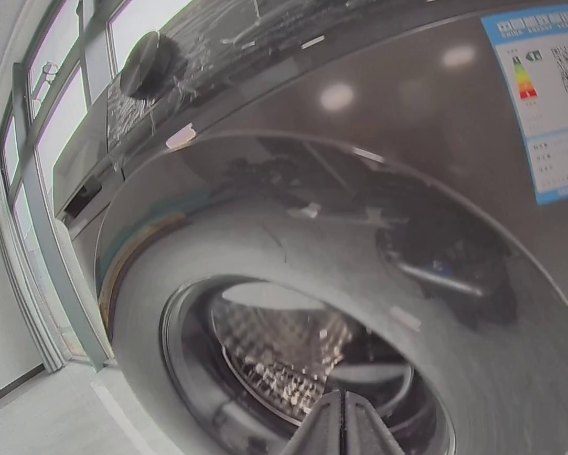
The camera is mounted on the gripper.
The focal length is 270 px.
**Question:** am i right that the spot at (205, 118) is further from camera than the spot at (342, 96)
**Answer:** Yes.

**Question:** how much further is the spot at (173, 296) than the spot at (556, 212) from the cam
**Answer:** 11.7 centimetres.

**Question:** what is distance of the spot at (537, 32) to the camera
**Answer:** 8.8 centimetres.

**Question:** How far is the spot at (528, 192) located from the spot at (370, 27)?
**Answer:** 12.6 centimetres.

**Question:** What depth does the camera see the spot at (370, 27) at?
**Answer:** 12.9 centimetres.

**Question:** i need the depth for the spot at (528, 192)
**Answer:** 11.0 centimetres.

